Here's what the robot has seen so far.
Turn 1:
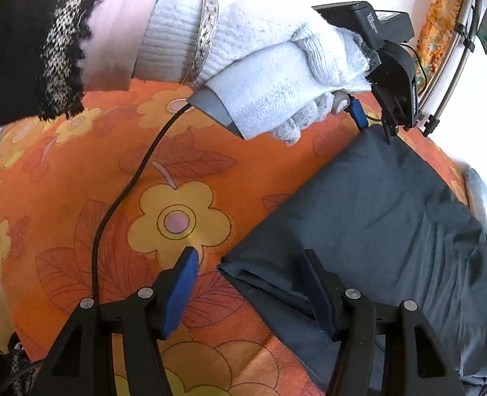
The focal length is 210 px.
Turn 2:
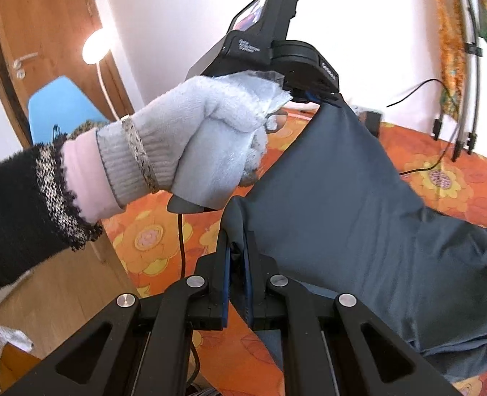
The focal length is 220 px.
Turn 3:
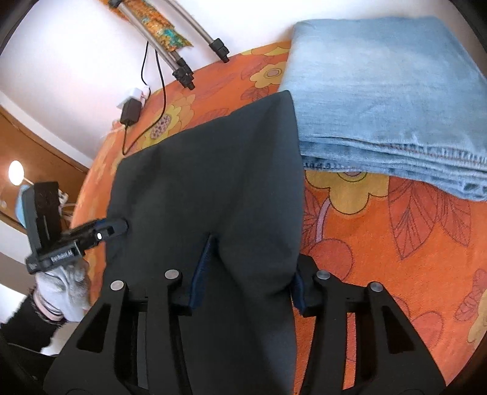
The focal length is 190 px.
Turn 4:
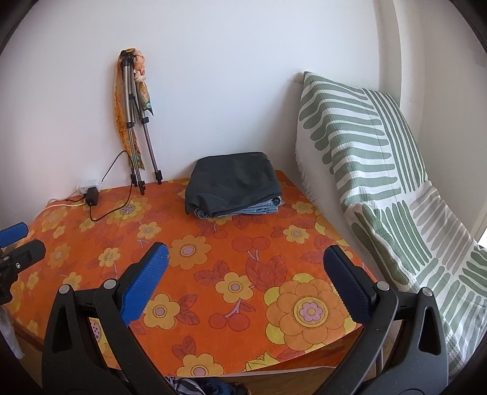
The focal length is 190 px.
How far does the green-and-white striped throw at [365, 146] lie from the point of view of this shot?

501 mm

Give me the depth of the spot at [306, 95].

568 mm

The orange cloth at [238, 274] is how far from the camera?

340 mm

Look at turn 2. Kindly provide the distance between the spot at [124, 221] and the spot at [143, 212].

48 mm

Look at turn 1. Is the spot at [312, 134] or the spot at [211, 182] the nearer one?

the spot at [211, 182]

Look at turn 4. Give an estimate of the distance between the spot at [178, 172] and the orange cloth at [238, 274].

480 mm

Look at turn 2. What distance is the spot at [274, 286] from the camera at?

75 mm

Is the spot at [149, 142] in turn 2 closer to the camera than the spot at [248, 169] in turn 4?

yes

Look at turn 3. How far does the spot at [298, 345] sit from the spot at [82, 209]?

639 mm

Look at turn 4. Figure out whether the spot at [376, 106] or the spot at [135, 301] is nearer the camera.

the spot at [135, 301]

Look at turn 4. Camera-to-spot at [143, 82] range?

432 mm

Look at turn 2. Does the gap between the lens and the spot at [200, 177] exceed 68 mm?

yes

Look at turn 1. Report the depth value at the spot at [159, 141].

177 mm

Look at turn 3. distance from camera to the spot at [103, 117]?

628 mm

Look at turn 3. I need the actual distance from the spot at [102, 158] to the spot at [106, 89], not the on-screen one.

249 mm

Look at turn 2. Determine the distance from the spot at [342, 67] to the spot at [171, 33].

750 mm

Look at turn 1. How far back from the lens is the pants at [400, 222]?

153 mm

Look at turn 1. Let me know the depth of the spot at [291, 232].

131 mm

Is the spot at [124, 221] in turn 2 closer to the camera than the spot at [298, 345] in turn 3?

no

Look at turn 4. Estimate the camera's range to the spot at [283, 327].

239 mm

